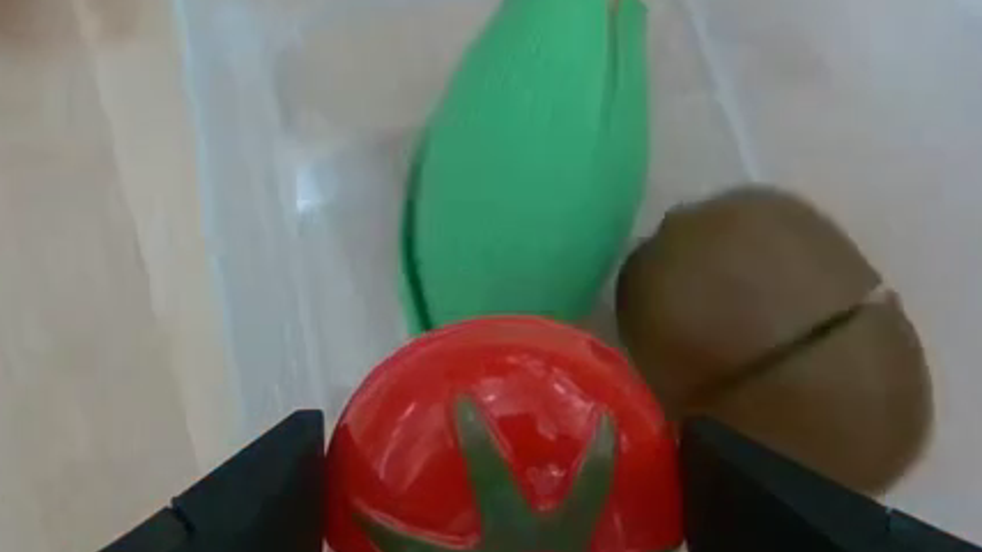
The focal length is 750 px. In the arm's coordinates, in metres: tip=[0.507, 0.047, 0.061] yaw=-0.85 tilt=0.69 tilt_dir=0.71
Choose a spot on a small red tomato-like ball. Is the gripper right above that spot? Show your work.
Small red tomato-like ball: at (500, 495)
Where the gripper would land: (518, 457)
Error right in the image: about -0.005 m
Error up in the image: about -0.007 m
Image right, in the arm's axes = (cos(yaw), sin(yaw)) = (cos(-0.85), sin(-0.85)) = (0.660, -0.751)
Image up, in the arm's axes = (-sin(yaw), cos(yaw)) = (0.751, 0.660)
Move = error right * image right + error up * image up = -0.005 * (0.660, -0.751) + (-0.007) * (0.751, 0.660) = (-0.009, -0.001) m
Goal = tip + move = (0.507, 0.047) + (-0.009, -0.001) = (0.498, 0.046) m
Length of the move = sqrt((-0.009)^2 + (-0.001)^2) = 0.009 m
Lined up (within 0.02 m)? 0.009 < 0.02, so yes
